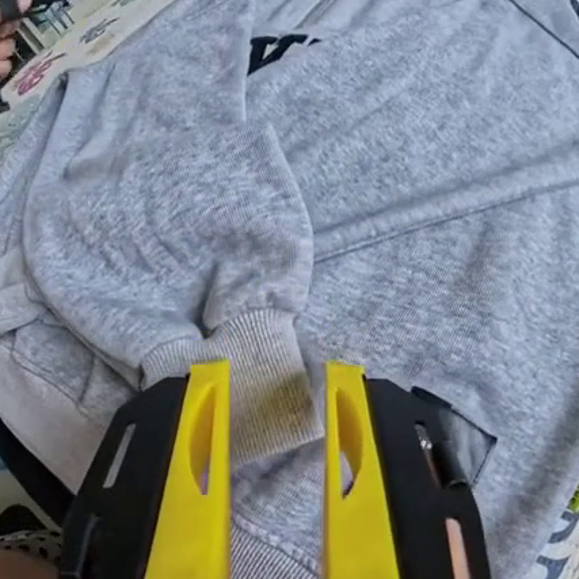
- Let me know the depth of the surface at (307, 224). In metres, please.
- The depth is 0.363 metres.
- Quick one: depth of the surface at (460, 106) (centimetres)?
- The depth is 42.2 centimetres.
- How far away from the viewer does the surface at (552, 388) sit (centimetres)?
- Close to 29.5 centimetres.
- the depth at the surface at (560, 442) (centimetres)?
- Roughly 27.0 centimetres.
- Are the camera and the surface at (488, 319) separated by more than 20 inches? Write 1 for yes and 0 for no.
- 0
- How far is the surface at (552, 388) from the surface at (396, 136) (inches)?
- Around 11.9 inches, point to point.
